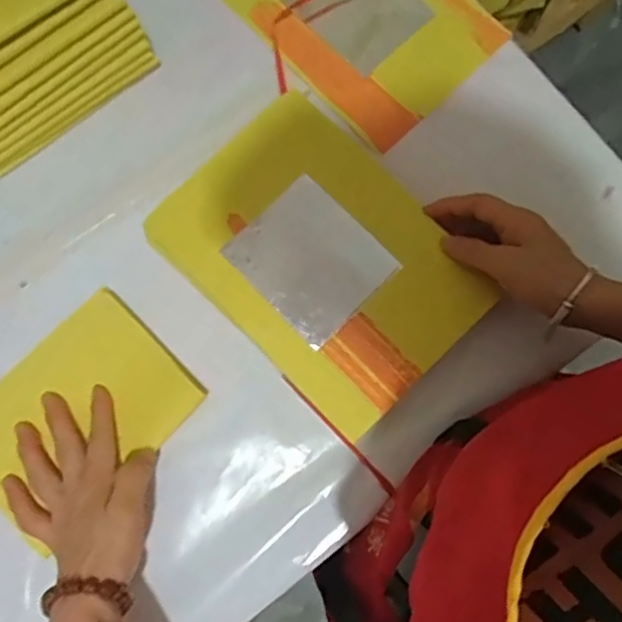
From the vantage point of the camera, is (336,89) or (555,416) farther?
(336,89)

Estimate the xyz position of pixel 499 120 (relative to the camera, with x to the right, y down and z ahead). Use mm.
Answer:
(153, -155, 501)

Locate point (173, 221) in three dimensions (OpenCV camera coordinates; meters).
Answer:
(-0.104, -0.068, 0.470)

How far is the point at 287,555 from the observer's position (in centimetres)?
44.9

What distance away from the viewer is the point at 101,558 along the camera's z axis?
0.377 m

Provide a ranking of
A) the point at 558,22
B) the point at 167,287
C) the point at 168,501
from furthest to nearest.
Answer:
the point at 558,22 → the point at 167,287 → the point at 168,501

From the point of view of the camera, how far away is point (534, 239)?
42.9 centimetres

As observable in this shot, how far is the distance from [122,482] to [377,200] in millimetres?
268

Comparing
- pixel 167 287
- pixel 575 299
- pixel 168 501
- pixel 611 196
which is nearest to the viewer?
pixel 575 299

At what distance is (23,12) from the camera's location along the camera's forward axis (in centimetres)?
42.3

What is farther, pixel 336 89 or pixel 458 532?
pixel 336 89

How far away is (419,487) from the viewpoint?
16.05 inches

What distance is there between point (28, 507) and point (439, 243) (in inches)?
13.86

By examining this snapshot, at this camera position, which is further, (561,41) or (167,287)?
(561,41)

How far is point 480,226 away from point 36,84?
0.344m

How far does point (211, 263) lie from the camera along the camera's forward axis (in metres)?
0.457

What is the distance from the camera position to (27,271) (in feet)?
1.984

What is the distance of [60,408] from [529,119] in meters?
0.433

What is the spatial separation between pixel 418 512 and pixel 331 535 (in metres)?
0.089

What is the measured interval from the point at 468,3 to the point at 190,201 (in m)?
0.291

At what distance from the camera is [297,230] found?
18.12 inches

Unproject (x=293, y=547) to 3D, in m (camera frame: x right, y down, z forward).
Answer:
(-0.013, 0.173, 0.450)

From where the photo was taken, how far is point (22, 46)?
0.435 meters
